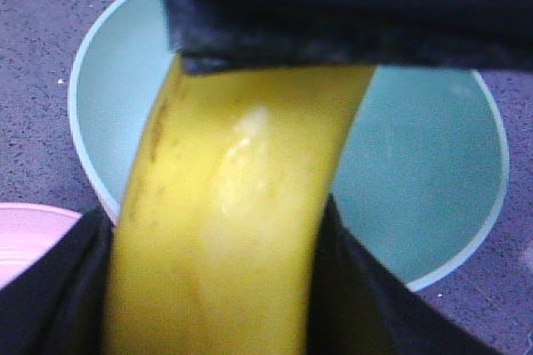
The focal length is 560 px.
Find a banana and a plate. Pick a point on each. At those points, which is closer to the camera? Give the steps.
Banana: at (237, 156), depth ≈ 9.8 cm
Plate: at (420, 183), depth ≈ 28.7 cm
Depths: 9.8 < 28.7
Closer: banana
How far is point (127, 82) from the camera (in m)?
0.30
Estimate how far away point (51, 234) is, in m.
0.28
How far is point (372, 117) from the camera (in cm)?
32.7
